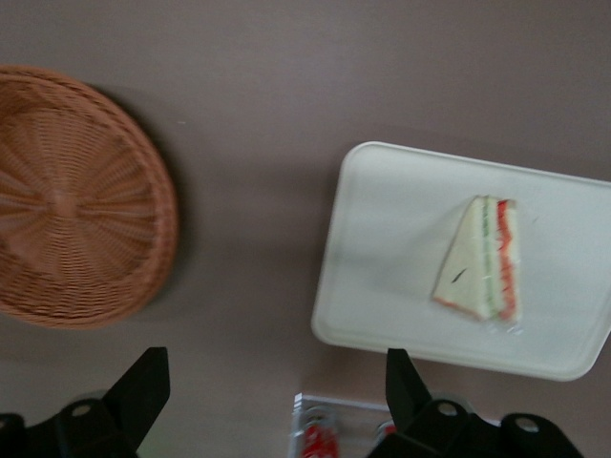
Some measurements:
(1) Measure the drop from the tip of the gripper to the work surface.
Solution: I'd estimate 0.292 m.
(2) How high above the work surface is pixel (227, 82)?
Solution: It's 0.000 m up.
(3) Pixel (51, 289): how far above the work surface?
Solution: It's 0.024 m up.
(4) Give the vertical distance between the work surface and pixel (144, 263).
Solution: Its height is 0.019 m.
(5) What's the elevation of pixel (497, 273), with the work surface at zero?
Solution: Its height is 0.057 m.
